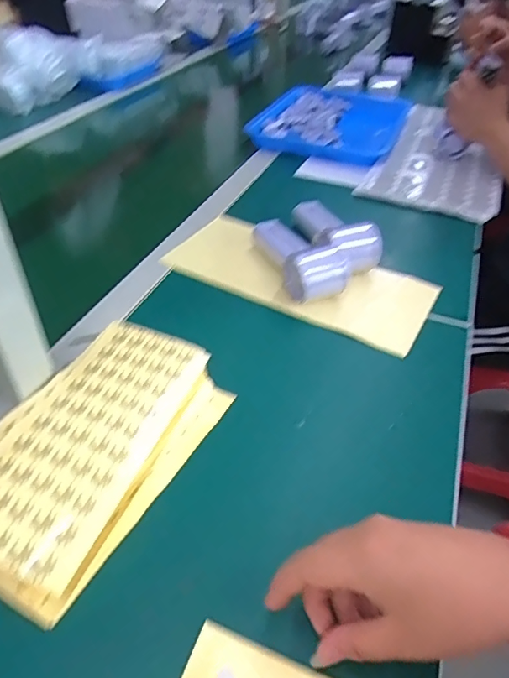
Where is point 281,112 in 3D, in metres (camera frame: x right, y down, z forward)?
(0.055, -0.459, 1.004)

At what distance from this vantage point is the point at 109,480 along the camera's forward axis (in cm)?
35.7

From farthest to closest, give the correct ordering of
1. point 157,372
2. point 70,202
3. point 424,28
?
point 70,202, point 424,28, point 157,372

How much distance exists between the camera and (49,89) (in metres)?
1.041

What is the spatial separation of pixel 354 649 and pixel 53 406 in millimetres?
276

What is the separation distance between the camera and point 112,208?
186.2cm

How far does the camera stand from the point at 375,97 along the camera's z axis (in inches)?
41.18

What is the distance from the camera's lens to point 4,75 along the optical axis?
3.215ft

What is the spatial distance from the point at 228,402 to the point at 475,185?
610mm

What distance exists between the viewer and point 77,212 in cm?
177.8

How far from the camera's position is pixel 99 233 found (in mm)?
1887

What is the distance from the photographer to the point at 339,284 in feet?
1.779

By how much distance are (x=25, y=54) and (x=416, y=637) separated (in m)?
1.204

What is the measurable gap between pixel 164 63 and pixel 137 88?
0.143 meters

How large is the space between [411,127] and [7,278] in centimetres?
84.7

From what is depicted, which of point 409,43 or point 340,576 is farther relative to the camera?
point 409,43

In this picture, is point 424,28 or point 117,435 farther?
point 424,28

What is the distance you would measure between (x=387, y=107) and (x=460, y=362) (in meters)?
0.708

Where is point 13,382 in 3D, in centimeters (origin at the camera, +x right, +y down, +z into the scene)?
(-19.4, 3.5, 39.9)

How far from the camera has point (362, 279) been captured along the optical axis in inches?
24.62

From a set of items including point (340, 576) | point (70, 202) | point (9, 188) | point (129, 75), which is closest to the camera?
point (340, 576)

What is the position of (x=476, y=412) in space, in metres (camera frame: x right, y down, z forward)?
(0.632, 0.209, 1.413)

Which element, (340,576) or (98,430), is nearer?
(340,576)
